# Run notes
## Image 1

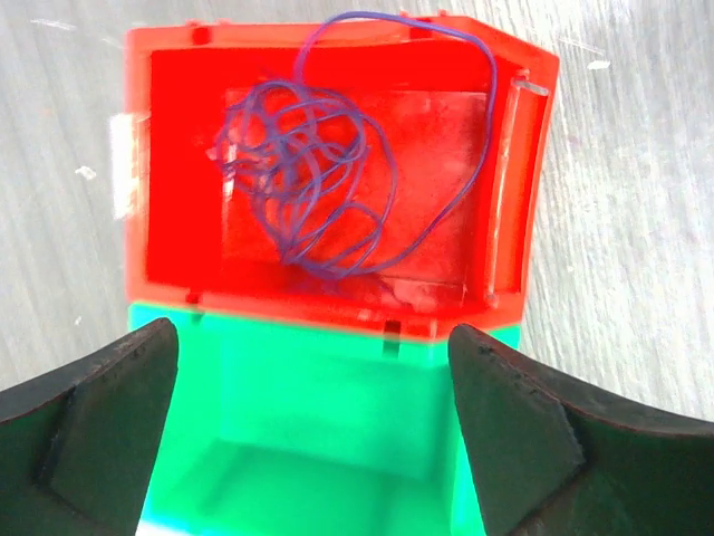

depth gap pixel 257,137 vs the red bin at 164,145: 1.9 inches
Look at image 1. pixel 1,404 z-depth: 3.0 inches
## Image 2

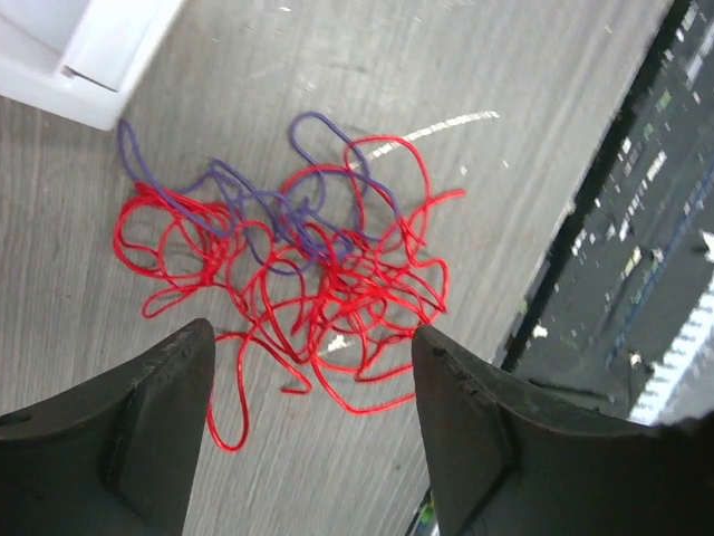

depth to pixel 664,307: 12.4 inches
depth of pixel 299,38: 8.1 inches
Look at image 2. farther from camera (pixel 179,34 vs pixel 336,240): pixel 336,240
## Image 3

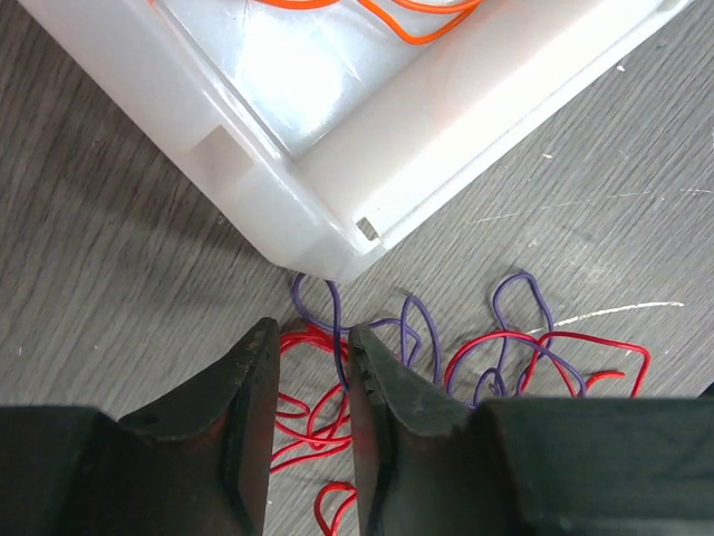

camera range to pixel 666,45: 6.5 inches
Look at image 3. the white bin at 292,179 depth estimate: 2.6 inches
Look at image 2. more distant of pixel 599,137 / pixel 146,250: pixel 599,137
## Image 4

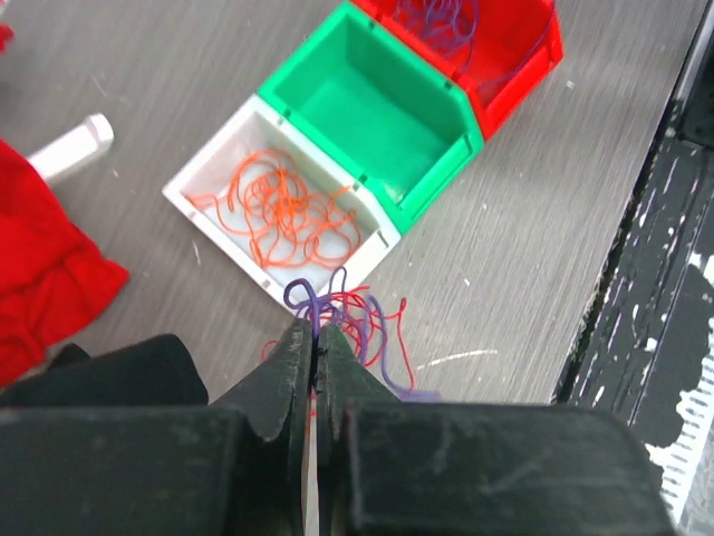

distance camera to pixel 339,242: 18.9 inches
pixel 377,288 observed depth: 18.9 inches
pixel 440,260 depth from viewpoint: 19.2 inches
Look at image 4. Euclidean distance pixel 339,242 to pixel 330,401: 15.8 inches
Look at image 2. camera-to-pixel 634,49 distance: 9.8 inches
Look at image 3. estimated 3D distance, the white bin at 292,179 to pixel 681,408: 2.0 inches
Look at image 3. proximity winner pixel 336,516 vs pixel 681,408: pixel 681,408
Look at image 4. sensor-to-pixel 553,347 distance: 18.9 inches
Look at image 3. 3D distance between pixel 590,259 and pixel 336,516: 6.1 inches
